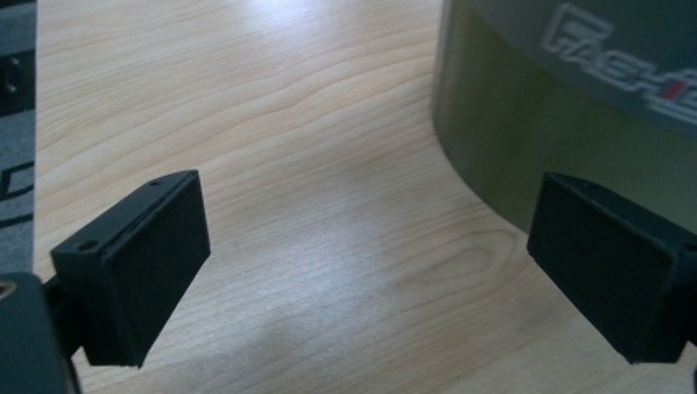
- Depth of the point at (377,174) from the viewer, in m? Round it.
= 0.16
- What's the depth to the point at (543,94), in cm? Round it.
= 11
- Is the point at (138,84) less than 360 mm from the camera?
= yes
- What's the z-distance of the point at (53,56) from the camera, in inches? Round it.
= 8
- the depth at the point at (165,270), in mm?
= 75
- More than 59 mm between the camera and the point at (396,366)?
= yes
